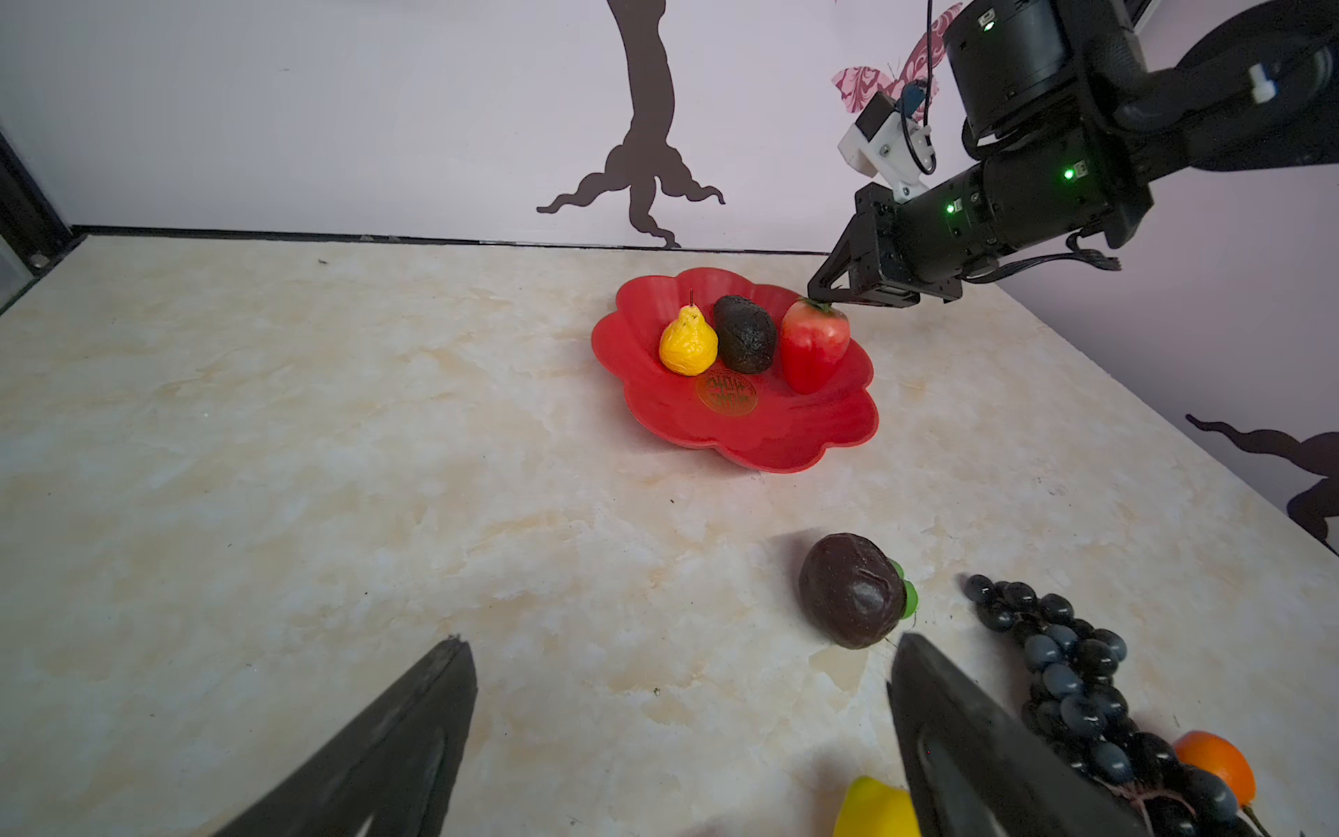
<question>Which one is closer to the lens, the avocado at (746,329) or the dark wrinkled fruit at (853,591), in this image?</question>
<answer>the dark wrinkled fruit</answer>
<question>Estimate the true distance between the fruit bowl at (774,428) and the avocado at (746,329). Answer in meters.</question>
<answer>0.089 m</answer>
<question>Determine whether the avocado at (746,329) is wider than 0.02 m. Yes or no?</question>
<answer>yes</answer>
